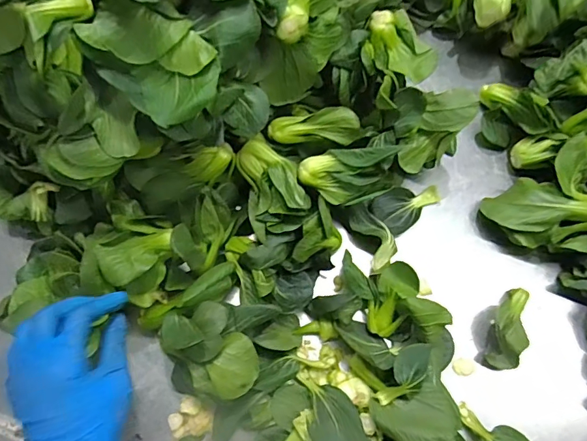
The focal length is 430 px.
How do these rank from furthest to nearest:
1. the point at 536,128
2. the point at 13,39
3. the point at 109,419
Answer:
the point at 536,128 > the point at 13,39 > the point at 109,419

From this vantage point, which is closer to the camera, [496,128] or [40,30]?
[40,30]

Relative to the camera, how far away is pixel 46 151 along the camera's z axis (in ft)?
1.180

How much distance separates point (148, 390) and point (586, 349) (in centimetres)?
47.0

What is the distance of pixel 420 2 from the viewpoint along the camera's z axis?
0.591m

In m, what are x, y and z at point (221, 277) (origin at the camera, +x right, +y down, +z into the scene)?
(-0.073, 0.058, 0.439)

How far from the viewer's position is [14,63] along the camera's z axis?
345 millimetres

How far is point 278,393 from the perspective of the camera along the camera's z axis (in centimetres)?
43.5

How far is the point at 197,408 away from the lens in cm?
42.7

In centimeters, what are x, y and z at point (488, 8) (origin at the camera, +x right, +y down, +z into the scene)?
(23.5, -25.4, 51.8)

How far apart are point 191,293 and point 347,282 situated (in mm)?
164

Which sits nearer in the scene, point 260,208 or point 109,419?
point 109,419

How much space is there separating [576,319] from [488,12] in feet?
1.227

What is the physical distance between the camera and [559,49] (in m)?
0.532

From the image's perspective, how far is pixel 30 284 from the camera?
0.378 meters

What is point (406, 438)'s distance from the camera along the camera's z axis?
1.306 ft

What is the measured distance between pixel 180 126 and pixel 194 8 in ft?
0.328

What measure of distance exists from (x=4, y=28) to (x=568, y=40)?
589 millimetres

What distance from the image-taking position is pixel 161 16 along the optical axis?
1.133ft

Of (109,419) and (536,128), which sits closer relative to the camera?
(109,419)

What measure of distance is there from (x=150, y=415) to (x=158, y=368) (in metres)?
0.044

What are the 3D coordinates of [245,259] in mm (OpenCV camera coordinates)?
(-49, 40, 439)

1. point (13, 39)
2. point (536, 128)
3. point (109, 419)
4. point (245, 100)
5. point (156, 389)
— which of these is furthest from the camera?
point (536, 128)
